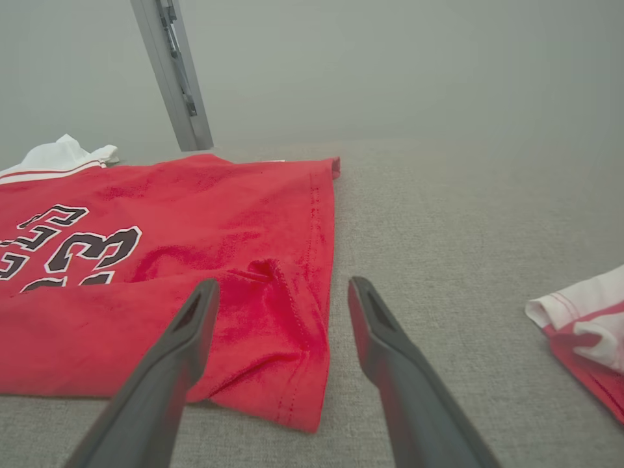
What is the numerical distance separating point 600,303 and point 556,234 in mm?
70

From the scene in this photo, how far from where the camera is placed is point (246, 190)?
0.900 feet

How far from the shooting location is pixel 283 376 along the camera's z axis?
0.14 meters

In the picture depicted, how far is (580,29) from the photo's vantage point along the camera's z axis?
56.5 cm

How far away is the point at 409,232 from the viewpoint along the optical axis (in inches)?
9.54

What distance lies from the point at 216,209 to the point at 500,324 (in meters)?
0.21

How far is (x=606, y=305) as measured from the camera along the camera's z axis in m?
0.19

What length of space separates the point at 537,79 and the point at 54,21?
0.87 m

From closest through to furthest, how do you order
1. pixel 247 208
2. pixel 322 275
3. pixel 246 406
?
pixel 246 406, pixel 322 275, pixel 247 208

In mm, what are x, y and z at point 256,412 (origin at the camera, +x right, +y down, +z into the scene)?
(-24, 77, 131)

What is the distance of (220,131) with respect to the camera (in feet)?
2.23

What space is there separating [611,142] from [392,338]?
2.798 feet

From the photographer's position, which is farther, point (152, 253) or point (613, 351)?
point (152, 253)

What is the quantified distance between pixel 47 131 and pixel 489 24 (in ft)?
2.89

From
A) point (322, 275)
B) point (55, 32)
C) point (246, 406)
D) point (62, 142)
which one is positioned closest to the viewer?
point (246, 406)

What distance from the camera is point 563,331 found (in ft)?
0.53

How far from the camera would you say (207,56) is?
0.59 m

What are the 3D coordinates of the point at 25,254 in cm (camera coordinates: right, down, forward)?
(-22.5, 1.5, 22.6)

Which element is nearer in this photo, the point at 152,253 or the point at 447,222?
the point at 152,253

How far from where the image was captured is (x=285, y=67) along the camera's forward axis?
60.5 cm

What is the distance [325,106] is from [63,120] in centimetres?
55.4

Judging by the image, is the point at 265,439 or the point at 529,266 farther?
the point at 529,266

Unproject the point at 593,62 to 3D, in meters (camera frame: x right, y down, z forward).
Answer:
(0.483, -0.293, 0.596)
